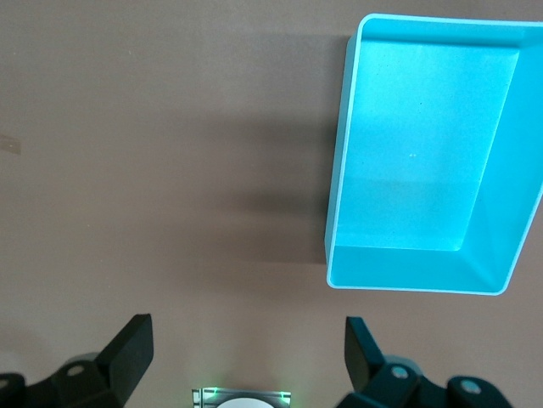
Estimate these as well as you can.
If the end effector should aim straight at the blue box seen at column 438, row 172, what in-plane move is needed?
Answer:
right by 255 mm, up by 71 mm
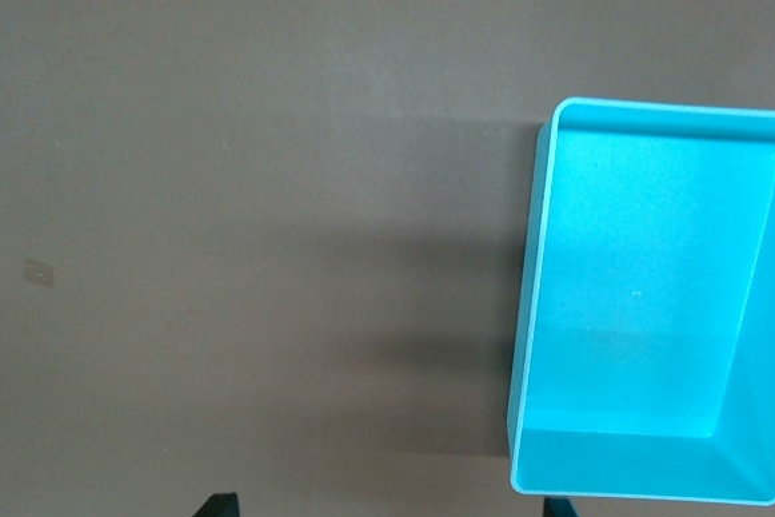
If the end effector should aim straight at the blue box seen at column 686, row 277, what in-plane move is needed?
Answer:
right by 261 mm, up by 65 mm
